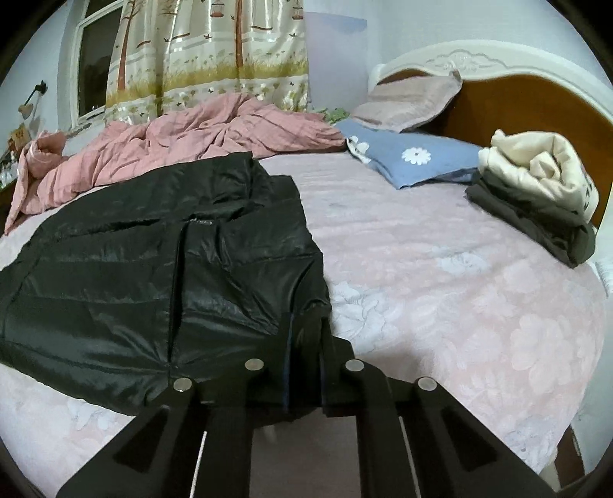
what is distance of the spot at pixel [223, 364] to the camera Looks like 4.8 inches.
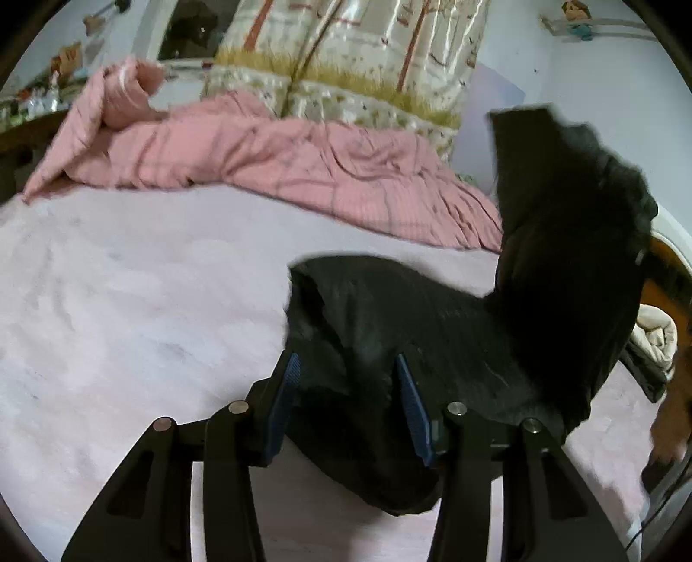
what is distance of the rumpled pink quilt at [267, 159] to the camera Looks like 20.1 inches.
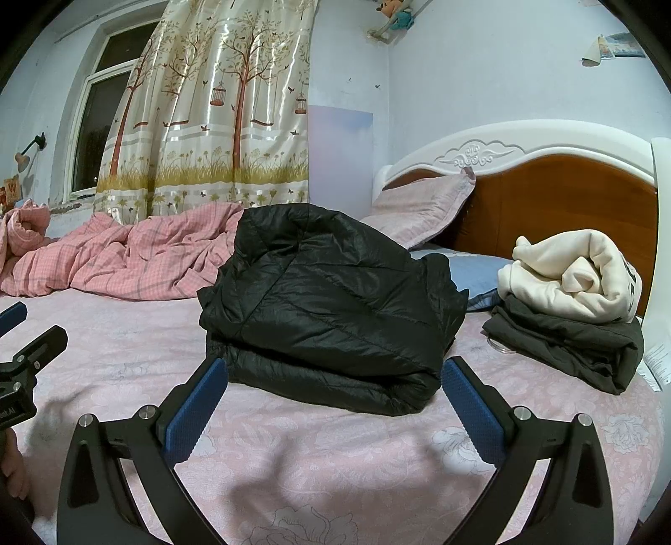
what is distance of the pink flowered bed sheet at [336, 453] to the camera Looks like 6.8 inches.
